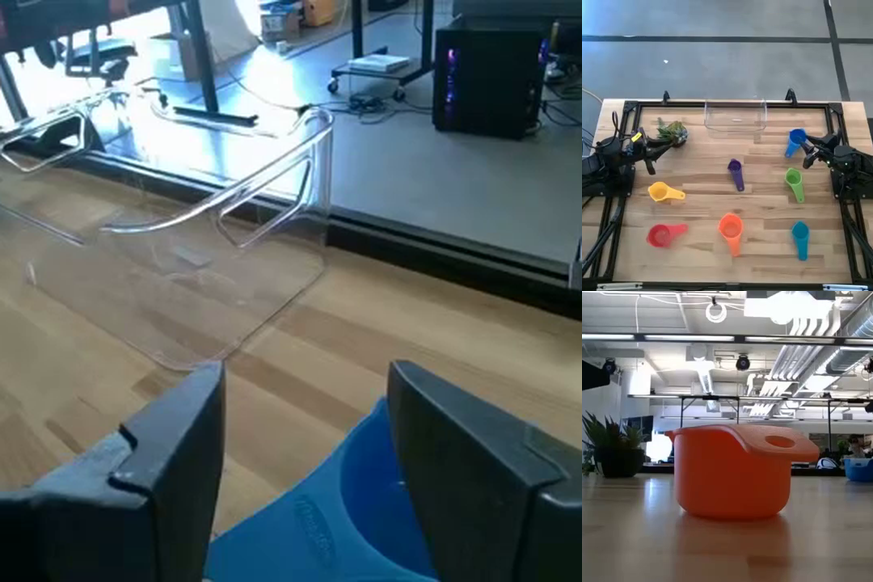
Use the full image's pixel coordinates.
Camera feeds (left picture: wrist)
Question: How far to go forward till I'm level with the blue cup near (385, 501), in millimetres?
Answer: Still 81 millimetres.

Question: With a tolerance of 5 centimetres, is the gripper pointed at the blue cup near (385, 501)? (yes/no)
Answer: No.

